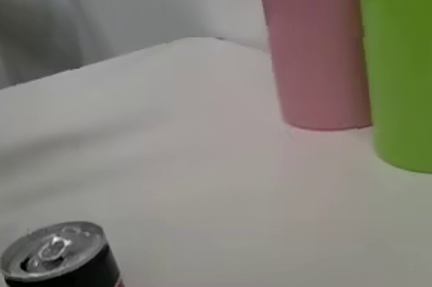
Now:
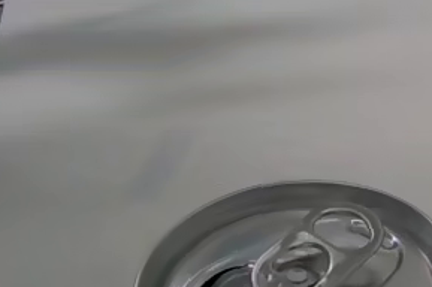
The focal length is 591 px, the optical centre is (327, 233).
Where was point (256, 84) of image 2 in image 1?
[61, 182]
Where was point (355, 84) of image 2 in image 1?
[129, 170]
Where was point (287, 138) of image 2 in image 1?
[85, 213]
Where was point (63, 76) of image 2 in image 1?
out of view
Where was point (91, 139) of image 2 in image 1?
out of view
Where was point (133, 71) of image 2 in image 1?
out of view
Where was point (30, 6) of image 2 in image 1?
out of view
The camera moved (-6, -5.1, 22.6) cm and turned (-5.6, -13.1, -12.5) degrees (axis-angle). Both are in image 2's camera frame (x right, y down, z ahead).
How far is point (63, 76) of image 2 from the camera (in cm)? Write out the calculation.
Match in image 1: out of view, so can't triangulate
Depth ≈ 45.7 cm
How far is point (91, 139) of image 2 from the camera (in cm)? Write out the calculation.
Match in image 1: out of view, so can't triangulate
Depth ≈ 36.5 cm
